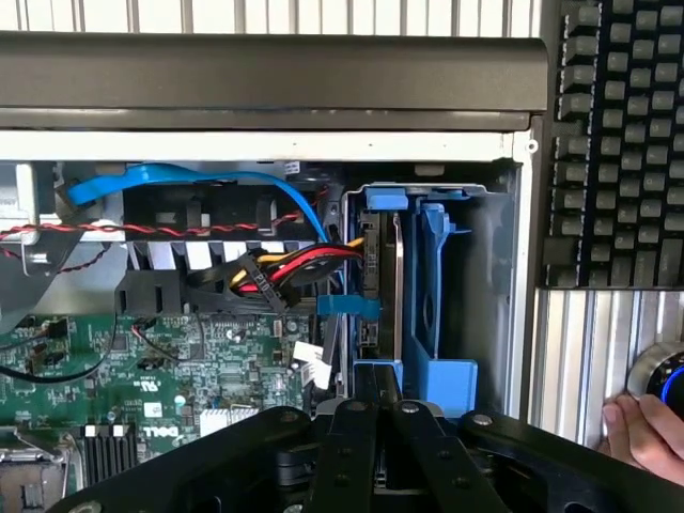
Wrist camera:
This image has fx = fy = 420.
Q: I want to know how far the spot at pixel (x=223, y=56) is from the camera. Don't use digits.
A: Fifteen centimetres.
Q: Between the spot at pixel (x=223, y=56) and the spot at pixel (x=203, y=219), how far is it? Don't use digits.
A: Ten centimetres.
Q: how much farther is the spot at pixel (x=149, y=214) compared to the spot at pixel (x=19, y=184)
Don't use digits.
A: Six centimetres.
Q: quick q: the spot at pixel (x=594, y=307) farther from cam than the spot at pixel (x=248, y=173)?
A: Yes.
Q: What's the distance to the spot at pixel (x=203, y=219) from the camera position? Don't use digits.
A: Twenty-three centimetres.
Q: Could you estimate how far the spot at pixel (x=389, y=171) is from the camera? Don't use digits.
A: Eighteen centimetres.
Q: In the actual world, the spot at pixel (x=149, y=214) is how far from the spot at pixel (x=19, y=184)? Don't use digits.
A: Seven centimetres.
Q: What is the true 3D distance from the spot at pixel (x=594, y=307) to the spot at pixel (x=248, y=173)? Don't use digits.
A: Thirty-one centimetres.
